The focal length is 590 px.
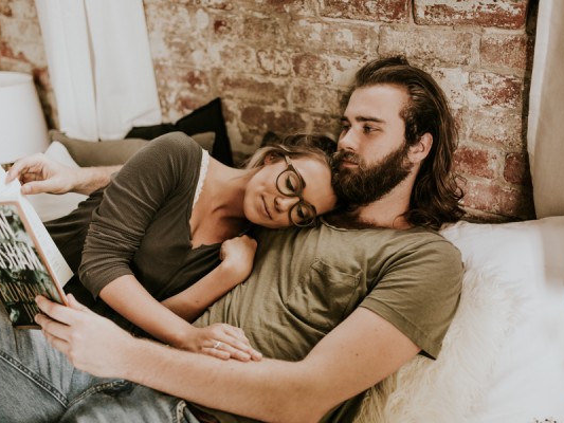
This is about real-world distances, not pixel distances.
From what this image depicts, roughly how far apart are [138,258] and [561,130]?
106 cm

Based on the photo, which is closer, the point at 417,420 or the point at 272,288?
the point at 417,420

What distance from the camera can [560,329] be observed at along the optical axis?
4.05 feet

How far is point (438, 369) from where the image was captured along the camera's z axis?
4.08 ft

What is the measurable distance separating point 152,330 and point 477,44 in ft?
3.43

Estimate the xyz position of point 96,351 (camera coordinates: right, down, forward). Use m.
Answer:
(-0.37, 0.28, 1.18)

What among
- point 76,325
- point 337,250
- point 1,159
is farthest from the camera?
point 1,159

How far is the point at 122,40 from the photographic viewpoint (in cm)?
208

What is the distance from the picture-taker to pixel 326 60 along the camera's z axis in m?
1.74

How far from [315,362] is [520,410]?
42 cm

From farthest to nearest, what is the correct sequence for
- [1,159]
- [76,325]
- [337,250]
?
[1,159] > [337,250] > [76,325]

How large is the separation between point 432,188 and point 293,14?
67cm

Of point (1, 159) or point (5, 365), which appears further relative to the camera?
point (1, 159)

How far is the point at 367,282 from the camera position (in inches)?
53.5

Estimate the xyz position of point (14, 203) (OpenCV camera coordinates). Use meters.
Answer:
(-0.46, -0.01, 1.02)

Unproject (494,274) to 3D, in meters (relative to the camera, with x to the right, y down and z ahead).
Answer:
(0.47, 0.14, 1.30)

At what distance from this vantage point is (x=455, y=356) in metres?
1.24

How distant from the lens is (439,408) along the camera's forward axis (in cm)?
122

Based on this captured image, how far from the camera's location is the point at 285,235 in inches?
60.3

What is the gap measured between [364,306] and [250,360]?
0.87 feet

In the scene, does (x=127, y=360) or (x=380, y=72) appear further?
(x=380, y=72)

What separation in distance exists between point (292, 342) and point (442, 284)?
0.36 m

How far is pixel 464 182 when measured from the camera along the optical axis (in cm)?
162
